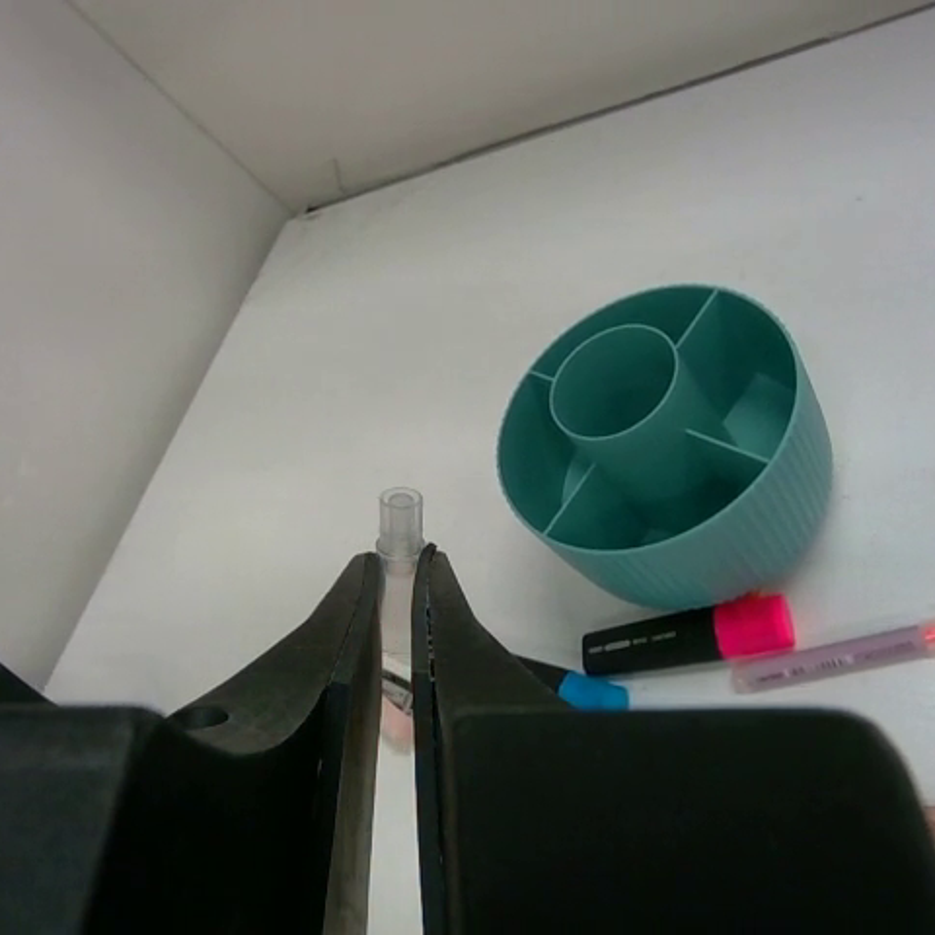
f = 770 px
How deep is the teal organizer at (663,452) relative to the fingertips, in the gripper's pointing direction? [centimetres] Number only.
14.1
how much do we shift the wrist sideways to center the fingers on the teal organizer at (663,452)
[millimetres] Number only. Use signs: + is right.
108
